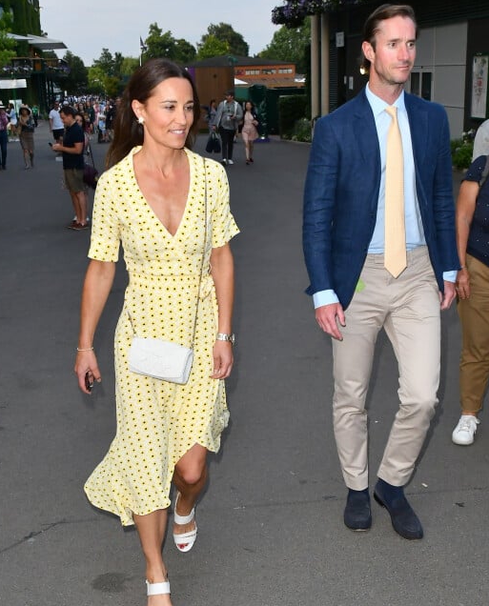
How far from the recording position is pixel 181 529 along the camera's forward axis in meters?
3.73

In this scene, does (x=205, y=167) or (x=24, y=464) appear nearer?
(x=205, y=167)

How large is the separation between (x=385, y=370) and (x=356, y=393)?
2.44 meters

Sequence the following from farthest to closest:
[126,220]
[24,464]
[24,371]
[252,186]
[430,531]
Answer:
[252,186], [24,371], [24,464], [430,531], [126,220]

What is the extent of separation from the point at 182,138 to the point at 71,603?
6.12 feet

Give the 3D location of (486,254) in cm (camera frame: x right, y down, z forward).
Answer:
(132, -26, 470)

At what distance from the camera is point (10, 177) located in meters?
22.2

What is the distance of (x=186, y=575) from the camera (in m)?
3.58

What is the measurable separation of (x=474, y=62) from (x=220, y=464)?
1834 cm

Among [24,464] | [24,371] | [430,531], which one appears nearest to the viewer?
[430,531]

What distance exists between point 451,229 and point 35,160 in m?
25.9

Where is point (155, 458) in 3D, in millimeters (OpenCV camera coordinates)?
(-337, 593, 3268)

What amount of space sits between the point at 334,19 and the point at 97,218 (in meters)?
31.4

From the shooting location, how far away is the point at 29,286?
927cm

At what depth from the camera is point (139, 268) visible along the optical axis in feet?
10.5

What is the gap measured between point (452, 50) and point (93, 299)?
834 inches

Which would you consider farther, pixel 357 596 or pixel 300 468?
pixel 300 468

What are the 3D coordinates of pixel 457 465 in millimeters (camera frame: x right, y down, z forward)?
(1124, 860, 4568)

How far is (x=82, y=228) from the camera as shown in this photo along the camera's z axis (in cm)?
1325

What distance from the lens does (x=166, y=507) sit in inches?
130

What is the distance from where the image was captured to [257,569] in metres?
3.62

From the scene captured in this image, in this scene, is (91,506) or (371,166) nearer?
(371,166)

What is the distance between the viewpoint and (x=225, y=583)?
11.5 ft
